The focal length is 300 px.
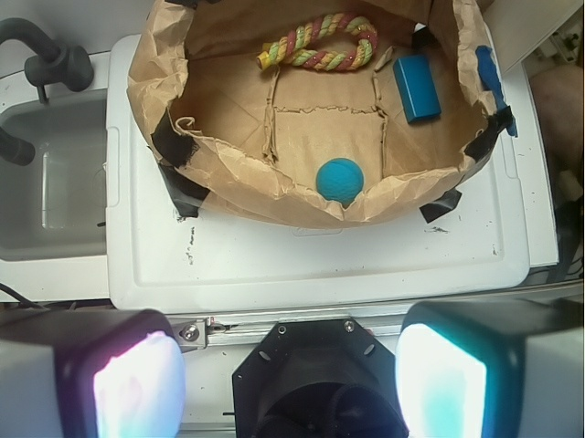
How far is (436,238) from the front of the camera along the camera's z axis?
28.8 centimetres

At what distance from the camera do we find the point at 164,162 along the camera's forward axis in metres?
0.192

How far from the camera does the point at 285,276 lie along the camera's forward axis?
0.945ft

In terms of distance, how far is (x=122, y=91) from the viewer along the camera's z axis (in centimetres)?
31.6

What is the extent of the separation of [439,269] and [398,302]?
1.98 inches

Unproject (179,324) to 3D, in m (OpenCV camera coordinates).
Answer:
(-0.094, 0.097, 0.284)

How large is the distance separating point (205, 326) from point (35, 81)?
1.077 feet

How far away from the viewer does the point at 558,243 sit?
0.946 ft

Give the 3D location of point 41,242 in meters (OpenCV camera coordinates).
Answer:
(-0.305, 0.025, 0.369)

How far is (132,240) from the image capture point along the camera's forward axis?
0.976 feet

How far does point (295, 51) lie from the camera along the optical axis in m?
0.290

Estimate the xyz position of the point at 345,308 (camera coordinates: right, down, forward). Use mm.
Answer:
(63, 81, 285)

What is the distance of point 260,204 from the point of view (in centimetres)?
18.0

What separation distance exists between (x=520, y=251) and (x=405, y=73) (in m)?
0.210

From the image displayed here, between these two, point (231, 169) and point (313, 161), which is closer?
point (231, 169)

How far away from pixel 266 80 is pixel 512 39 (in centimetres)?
25.2

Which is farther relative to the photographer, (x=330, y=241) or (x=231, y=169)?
(x=330, y=241)

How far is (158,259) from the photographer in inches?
11.61

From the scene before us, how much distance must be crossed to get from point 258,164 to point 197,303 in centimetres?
17.6

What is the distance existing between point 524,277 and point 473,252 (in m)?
0.061
